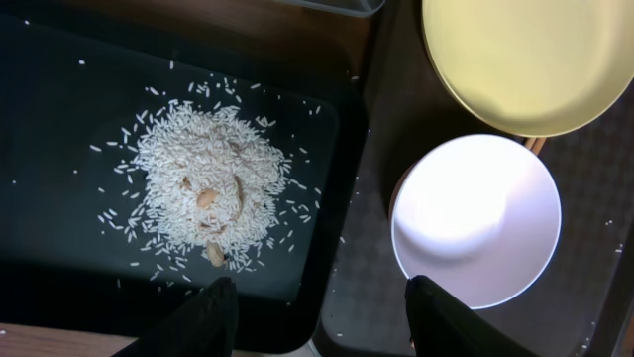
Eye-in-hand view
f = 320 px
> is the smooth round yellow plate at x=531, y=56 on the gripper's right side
Yes
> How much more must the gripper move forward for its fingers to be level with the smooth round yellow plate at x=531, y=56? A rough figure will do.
0.20 meters
